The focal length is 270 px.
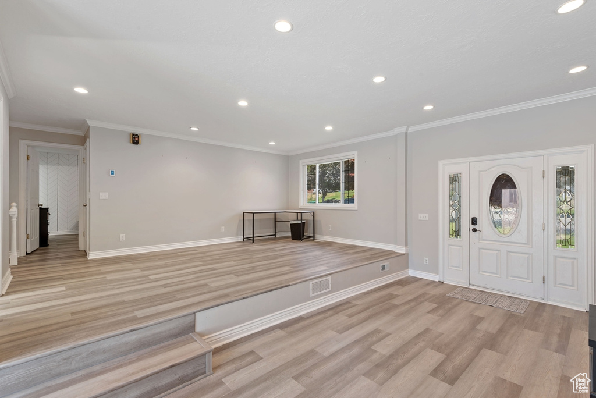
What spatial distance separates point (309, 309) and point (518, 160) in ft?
11.3

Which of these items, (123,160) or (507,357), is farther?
(123,160)

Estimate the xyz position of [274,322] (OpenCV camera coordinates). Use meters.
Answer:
(-0.26, 1.34, 2.94)

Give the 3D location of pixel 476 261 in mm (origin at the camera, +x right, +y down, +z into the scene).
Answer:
(2692, 941, 4070)

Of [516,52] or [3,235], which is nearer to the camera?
[516,52]

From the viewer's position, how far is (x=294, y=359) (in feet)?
7.42

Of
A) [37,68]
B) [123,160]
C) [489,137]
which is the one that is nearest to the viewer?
[37,68]

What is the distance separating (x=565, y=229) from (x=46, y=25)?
567cm

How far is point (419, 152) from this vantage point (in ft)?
15.6

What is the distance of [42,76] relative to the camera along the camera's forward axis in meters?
2.91

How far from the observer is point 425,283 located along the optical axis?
436cm

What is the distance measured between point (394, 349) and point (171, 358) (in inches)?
72.9

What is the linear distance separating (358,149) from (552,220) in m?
3.34

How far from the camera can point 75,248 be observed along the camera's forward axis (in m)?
5.66

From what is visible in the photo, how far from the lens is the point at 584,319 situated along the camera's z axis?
3.01 meters

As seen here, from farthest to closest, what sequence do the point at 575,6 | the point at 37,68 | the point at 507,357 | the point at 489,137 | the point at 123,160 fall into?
the point at 123,160 → the point at 489,137 → the point at 37,68 → the point at 507,357 → the point at 575,6

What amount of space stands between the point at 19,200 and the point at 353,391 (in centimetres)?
614

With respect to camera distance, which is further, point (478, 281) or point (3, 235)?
point (478, 281)

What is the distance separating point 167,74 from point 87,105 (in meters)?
1.86

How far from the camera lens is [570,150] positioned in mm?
3314

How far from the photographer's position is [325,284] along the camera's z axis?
350 centimetres

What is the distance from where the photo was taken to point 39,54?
248 centimetres

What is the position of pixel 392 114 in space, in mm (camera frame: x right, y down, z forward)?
(1457, -1304, 4168)
